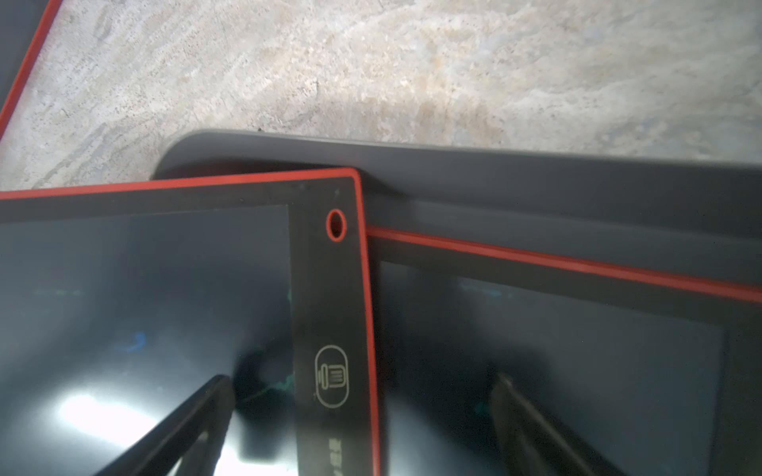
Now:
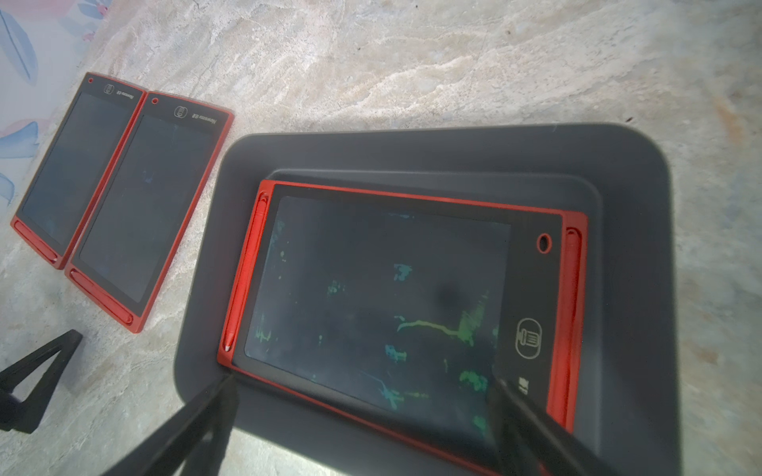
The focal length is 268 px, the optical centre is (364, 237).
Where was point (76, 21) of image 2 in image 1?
out of view
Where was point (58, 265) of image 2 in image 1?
out of view
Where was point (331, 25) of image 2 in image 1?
out of view
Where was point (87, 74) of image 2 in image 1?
out of view
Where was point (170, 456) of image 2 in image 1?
on the gripper
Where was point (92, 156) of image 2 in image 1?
out of view
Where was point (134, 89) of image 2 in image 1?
out of view
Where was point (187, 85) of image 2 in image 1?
out of view
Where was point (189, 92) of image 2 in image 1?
out of view
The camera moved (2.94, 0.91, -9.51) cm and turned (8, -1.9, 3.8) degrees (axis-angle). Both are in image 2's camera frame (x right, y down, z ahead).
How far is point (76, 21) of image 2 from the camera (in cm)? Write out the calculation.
In image 1: out of view, so can't triangulate
Estimated depth ≈ 41.9 cm
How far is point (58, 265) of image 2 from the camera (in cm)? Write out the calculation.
In image 1: out of view, so can't triangulate
Estimated depth ≈ 32.5 cm
